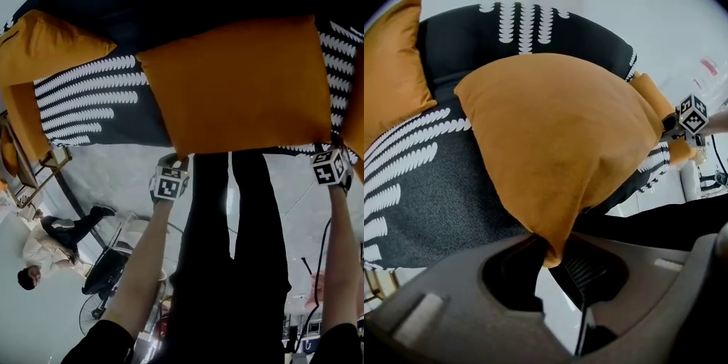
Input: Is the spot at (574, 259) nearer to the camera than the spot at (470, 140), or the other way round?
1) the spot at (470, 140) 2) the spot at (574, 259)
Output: 2) the spot at (574, 259)
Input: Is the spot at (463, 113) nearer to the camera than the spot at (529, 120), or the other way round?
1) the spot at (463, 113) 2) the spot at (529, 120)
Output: 2) the spot at (529, 120)
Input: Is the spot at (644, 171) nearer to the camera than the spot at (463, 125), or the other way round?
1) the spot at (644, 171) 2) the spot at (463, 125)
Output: 2) the spot at (463, 125)
